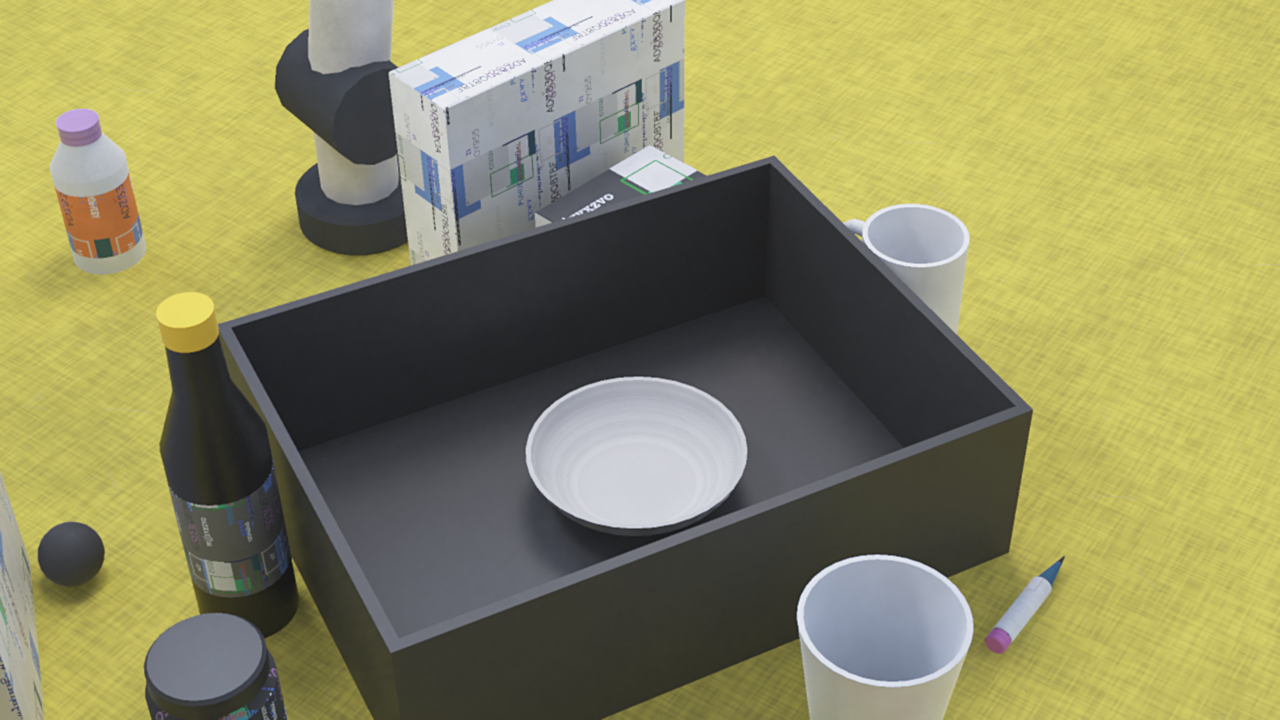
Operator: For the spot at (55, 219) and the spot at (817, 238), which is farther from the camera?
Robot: The spot at (55, 219).
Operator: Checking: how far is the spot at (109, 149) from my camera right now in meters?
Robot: ~1.34 m.
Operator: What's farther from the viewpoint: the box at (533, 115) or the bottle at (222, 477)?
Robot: The box.
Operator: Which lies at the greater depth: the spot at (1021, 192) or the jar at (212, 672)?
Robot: The spot at (1021, 192).
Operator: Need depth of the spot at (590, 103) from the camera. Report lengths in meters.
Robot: ~1.32 m.
